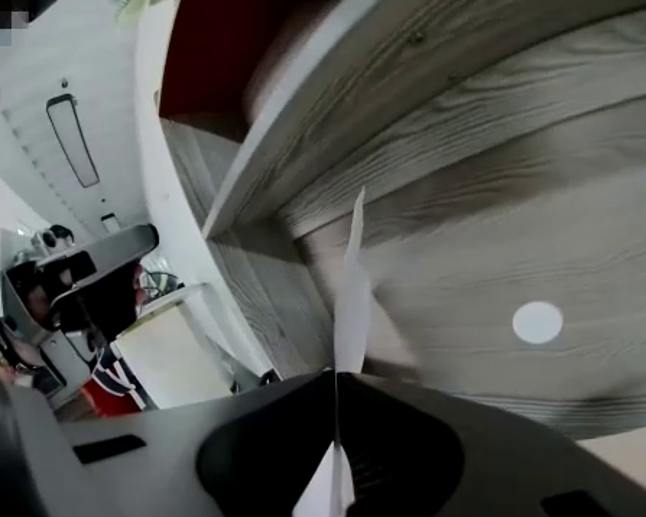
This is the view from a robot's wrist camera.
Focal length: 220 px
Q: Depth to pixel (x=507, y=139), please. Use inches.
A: 4.5 inches
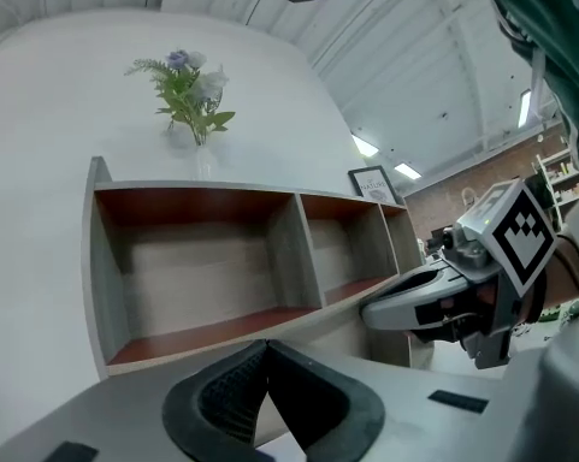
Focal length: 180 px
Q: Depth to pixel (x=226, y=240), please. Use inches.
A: 14.4 inches
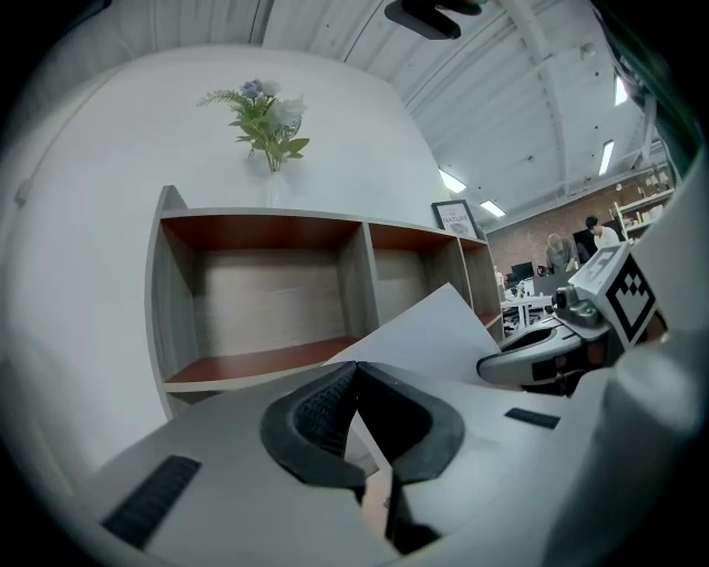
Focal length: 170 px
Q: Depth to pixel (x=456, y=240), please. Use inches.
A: 16.6 inches
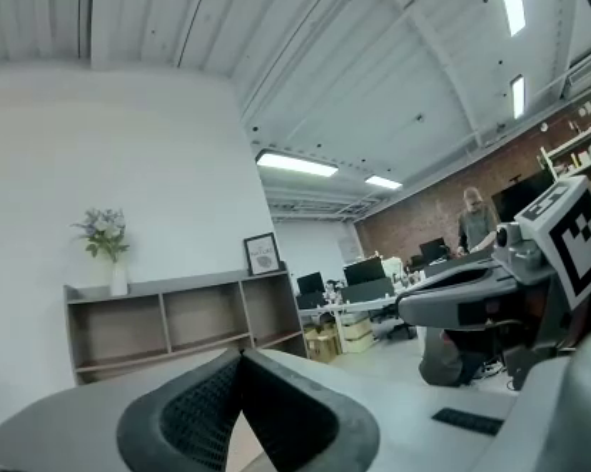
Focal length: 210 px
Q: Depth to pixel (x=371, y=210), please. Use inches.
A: 97.8 inches
